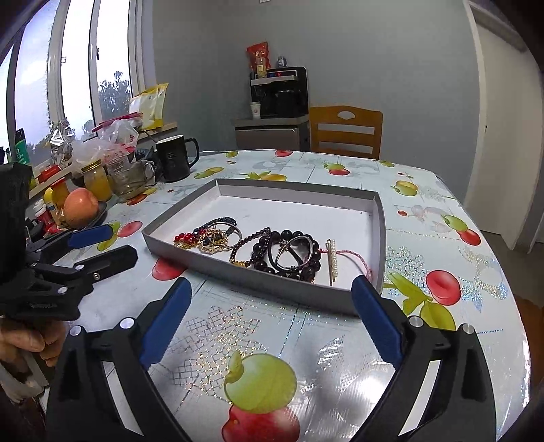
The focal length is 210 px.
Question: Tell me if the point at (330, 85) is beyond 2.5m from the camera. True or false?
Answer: False

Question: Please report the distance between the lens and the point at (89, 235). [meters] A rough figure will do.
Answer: 0.17m

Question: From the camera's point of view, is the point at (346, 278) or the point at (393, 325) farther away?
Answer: The point at (346, 278)

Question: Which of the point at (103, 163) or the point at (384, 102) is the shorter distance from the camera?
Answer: The point at (103, 163)

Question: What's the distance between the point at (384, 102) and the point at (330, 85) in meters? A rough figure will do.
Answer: 0.37m

